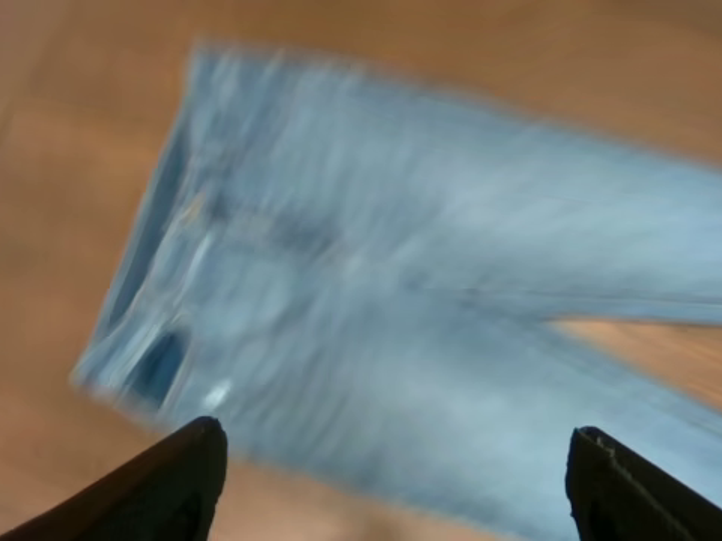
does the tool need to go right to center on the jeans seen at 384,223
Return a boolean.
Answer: False
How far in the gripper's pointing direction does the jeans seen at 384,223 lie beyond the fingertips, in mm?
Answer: The forward offset of the jeans seen at 384,223 from the gripper's fingertips along the approach axis is 417 mm.
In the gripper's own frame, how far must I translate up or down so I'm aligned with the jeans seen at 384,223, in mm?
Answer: The up/down move of the end effector in its own frame that lines it up with the jeans seen at 384,223 is 110 mm down.
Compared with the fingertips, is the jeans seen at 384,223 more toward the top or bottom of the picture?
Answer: The jeans seen at 384,223 is nearer the top of the picture than the fingertips.
